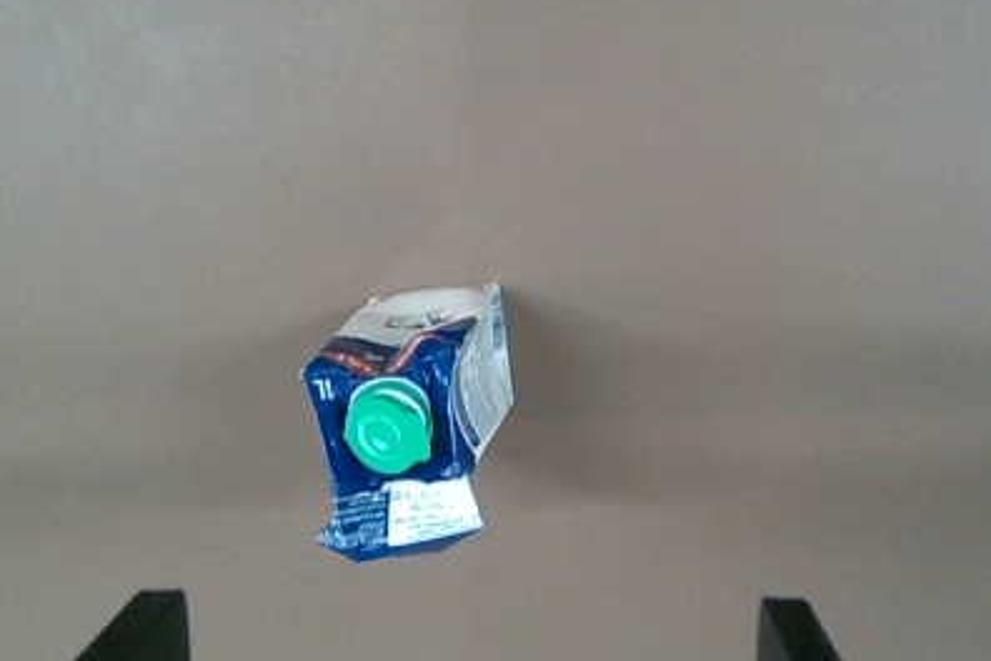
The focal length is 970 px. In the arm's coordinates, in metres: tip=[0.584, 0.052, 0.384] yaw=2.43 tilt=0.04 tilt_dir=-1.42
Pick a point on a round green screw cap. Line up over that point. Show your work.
Round green screw cap: pixel (386, 416)
Where the gripper would land: (539, 312)
Offset right in the image: about -0.054 m
Offset up in the image: about -0.014 m
Image right, in the arm's axes = (cos(yaw), sin(yaw)) = (cos(2.43), sin(2.43)) = (-0.757, 0.653)
Image up, in the arm's axes = (-sin(yaw), cos(yaw)) = (-0.653, -0.757)
Move = offset right * image right + offset up * image up = -0.054 * (-0.757, 0.653) + (-0.014) * (-0.653, -0.757) = (0.050, -0.025) m
Goal = tip + move = (0.584, 0.052) + (0.050, -0.025) = (0.634, 0.027) m
Length of the move = sqrt(0.050^2 + (-0.025)^2) = 0.056 m
Lined up to begin with (within 0.02 m)? 0.056 >= 0.02, so no
